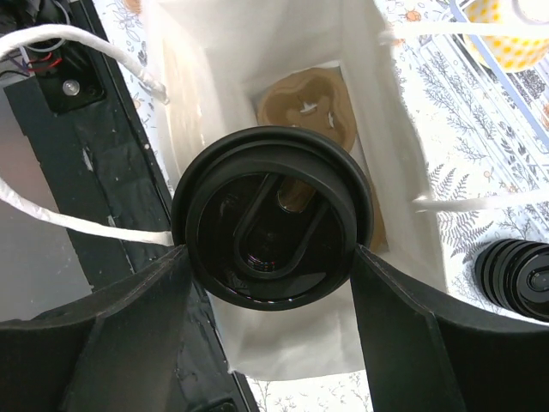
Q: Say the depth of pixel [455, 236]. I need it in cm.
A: 44.6 cm
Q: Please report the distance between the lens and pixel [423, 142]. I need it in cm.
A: 44.7 cm
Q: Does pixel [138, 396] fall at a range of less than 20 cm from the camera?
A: Yes
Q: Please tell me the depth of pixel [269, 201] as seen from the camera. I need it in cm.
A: 13.7 cm
